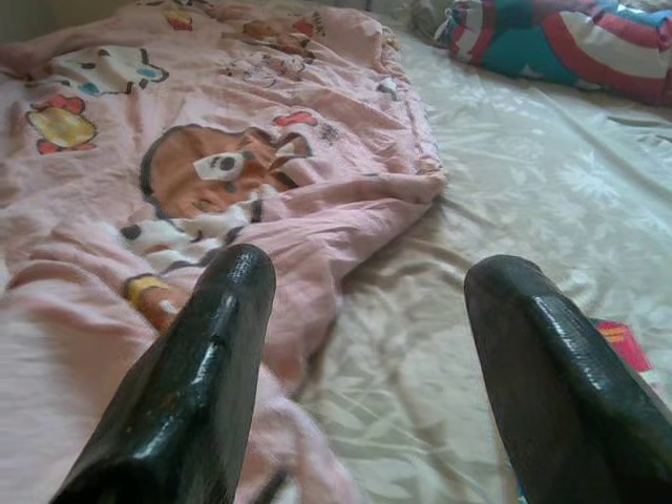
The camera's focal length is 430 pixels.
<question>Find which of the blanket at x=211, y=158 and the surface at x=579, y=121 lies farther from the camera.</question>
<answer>surface at x=579, y=121</answer>
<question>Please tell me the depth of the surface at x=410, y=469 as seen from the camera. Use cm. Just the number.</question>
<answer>28.2</answer>
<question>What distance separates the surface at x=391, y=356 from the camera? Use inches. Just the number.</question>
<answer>13.7</answer>
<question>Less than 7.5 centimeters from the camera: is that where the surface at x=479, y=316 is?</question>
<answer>No</answer>
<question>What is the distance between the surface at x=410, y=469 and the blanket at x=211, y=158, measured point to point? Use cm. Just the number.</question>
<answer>37.7</answer>
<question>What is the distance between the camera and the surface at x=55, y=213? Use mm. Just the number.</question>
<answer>376</answer>
